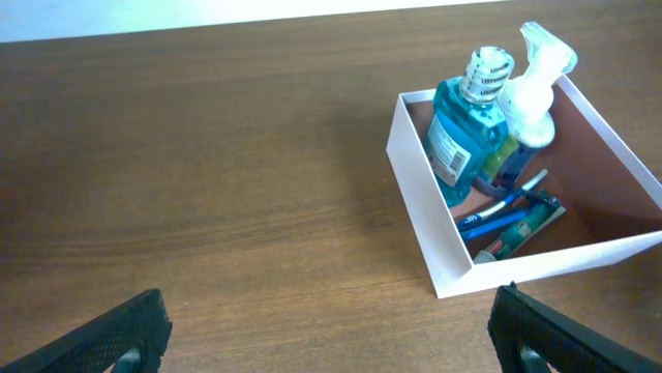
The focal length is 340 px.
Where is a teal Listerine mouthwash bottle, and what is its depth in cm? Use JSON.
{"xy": [468, 133], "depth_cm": 28.9}
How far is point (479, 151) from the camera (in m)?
0.294
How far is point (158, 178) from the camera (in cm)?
40.2
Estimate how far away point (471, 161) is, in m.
0.307
